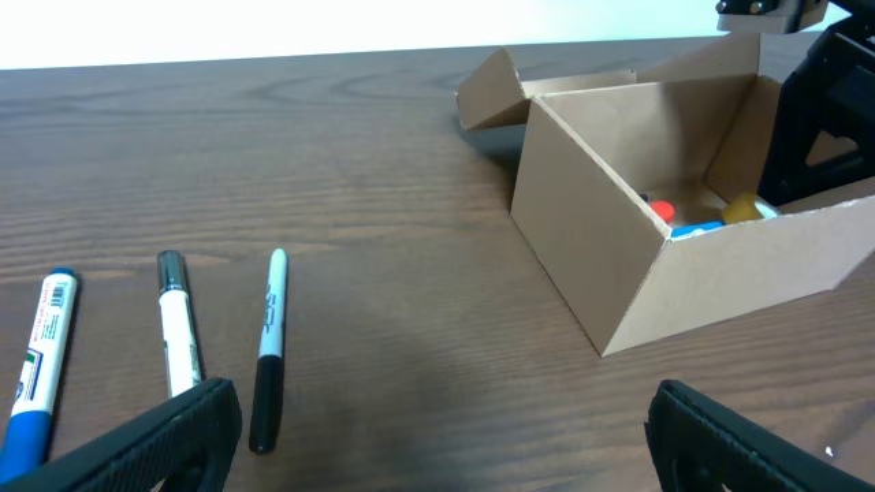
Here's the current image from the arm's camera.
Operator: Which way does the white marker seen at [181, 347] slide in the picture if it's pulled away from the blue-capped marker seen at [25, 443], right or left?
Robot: right
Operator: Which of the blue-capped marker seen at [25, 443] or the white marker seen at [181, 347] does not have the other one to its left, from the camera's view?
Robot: the blue-capped marker
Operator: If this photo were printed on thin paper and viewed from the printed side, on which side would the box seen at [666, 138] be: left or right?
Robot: right
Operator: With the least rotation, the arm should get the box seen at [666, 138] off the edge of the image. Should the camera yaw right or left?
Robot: left
